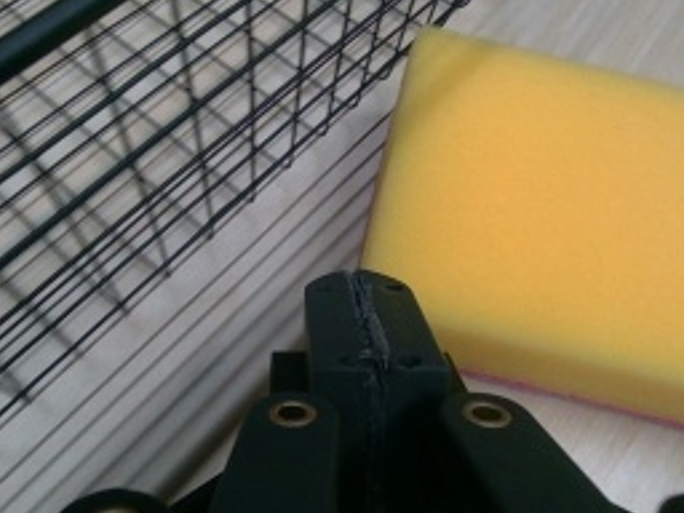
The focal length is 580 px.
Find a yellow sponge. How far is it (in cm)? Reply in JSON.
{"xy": [618, 228], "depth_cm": 11.8}
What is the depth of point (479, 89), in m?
0.129
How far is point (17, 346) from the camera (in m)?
0.127
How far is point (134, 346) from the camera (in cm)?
12.9
